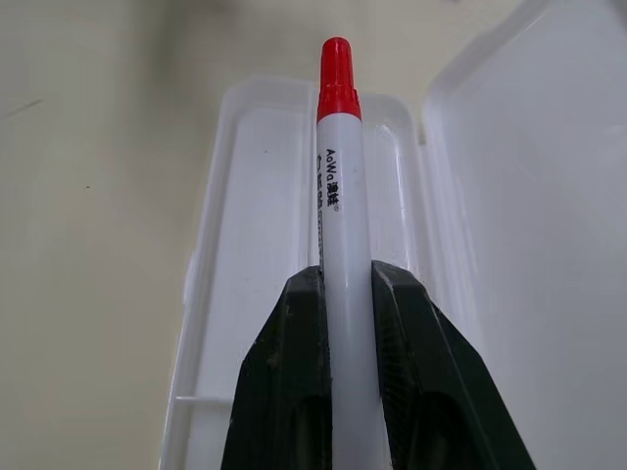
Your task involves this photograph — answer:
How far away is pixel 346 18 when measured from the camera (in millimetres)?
240

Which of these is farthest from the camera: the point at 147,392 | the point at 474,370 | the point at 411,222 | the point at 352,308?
the point at 411,222

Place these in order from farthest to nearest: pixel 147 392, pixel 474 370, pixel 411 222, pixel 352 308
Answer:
pixel 411 222
pixel 147 392
pixel 352 308
pixel 474 370

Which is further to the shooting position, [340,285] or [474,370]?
[340,285]

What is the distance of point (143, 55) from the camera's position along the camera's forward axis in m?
0.197

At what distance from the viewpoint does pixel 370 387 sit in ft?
0.258

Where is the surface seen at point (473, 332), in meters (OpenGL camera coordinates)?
(0.062, -0.037, -0.144)

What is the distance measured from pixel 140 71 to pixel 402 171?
0.138m

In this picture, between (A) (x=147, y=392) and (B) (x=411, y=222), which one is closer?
(A) (x=147, y=392)

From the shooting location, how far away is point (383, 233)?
0.167 meters

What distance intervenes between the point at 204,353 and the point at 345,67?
0.104 metres

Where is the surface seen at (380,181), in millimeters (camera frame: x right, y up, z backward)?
(33, 25, -179)

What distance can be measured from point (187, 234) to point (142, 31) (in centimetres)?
12.8

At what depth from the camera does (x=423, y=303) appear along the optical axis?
7.2cm

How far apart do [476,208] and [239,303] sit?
104 mm

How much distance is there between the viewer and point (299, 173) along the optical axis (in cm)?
17.2

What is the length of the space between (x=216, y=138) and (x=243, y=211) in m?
0.042

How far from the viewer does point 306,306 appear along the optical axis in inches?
2.89

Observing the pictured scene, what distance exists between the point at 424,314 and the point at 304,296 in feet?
0.075

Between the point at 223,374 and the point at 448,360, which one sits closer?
the point at 448,360

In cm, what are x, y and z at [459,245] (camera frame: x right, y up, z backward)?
(6.2, -0.4, -15.9)

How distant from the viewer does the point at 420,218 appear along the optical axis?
168 millimetres

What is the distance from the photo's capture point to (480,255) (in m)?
0.154
